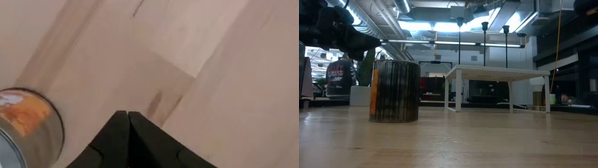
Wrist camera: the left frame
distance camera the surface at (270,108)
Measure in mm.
The camera is 239 millimeters from the surface at (270,108).
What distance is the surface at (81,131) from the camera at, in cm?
I'd say 22.7 centimeters.
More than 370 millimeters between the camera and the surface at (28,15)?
no
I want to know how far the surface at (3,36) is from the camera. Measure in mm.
Somewhere near 216 millimeters.
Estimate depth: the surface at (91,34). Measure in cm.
Looks like 22.1 centimeters.
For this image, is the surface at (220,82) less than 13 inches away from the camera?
yes
